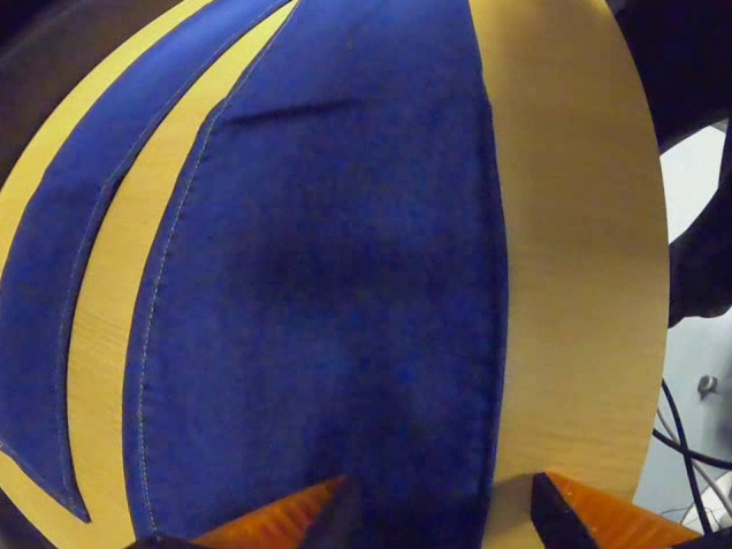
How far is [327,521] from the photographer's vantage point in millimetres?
87

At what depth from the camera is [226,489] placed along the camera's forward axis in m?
0.127

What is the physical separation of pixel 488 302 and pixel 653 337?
2.93 inches

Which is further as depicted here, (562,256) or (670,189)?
(670,189)

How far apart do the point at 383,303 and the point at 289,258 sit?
0.048 m

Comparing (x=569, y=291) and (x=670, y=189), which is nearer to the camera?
(x=569, y=291)

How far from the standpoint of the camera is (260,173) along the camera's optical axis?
17.8 cm

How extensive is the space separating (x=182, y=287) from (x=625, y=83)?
282 mm

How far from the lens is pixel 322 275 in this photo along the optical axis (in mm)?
153

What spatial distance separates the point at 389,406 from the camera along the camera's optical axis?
0.426ft

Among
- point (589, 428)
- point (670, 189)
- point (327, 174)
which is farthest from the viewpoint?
point (670, 189)

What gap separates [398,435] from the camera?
0.126 metres

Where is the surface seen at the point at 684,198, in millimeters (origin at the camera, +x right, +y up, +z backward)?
(993, 328, -839)

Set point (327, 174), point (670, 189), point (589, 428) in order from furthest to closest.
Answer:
1. point (670, 189)
2. point (327, 174)
3. point (589, 428)

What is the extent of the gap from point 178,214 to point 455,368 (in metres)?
0.166

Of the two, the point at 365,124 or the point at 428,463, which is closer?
the point at 428,463

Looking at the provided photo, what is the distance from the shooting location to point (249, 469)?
13.0 cm

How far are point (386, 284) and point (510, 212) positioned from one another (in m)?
0.063

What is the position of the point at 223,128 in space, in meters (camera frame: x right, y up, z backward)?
(-0.089, 0.100, -0.196)

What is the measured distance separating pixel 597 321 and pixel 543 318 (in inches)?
0.93

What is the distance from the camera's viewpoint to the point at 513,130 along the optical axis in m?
0.160

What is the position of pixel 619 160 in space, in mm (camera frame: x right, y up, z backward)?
(120, 69, -143)

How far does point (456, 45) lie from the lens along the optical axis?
0.624ft
